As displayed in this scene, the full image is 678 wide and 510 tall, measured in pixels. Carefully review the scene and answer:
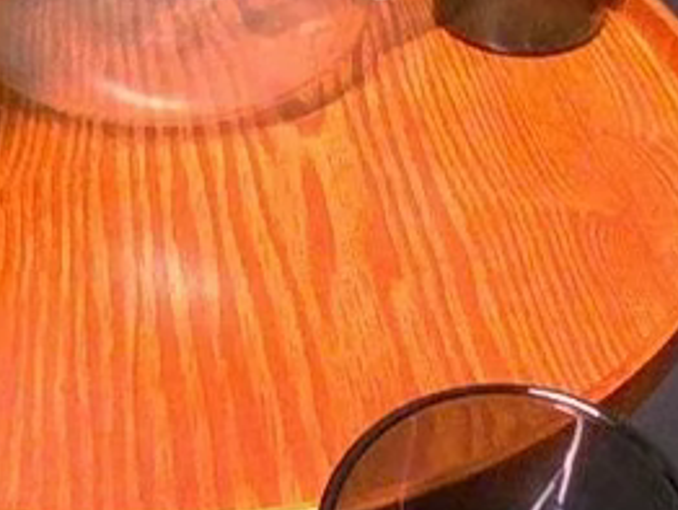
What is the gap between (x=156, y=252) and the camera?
295 mm

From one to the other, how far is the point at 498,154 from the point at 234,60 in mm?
87

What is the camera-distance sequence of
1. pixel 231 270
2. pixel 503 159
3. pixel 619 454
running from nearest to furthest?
pixel 619 454 < pixel 231 270 < pixel 503 159

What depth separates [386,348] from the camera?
266 mm

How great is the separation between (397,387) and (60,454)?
81 millimetres

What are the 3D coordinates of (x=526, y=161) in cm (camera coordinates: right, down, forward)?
(6.1, -3.0, 32.5)

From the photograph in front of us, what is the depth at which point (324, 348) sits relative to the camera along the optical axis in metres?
0.27

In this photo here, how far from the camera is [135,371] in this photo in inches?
10.30

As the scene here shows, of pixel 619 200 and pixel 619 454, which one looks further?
pixel 619 200

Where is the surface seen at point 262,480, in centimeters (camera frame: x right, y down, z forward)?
(-1.7, 5.2, 23.5)

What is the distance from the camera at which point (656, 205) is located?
30.6 centimetres

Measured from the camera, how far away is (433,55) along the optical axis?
372 millimetres

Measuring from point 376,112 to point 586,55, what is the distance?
8.6 cm

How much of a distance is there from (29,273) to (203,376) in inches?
2.47

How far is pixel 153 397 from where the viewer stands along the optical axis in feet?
0.84

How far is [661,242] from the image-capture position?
11.56 inches

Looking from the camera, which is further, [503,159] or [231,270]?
[503,159]

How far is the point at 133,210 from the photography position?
309 mm

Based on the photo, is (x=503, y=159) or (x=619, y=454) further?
(x=503, y=159)

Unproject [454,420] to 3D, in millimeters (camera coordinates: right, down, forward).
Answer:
(22, 32, 191)

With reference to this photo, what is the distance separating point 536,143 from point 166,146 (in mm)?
118

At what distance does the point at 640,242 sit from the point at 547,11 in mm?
107

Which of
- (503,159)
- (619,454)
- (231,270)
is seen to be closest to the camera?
(619,454)
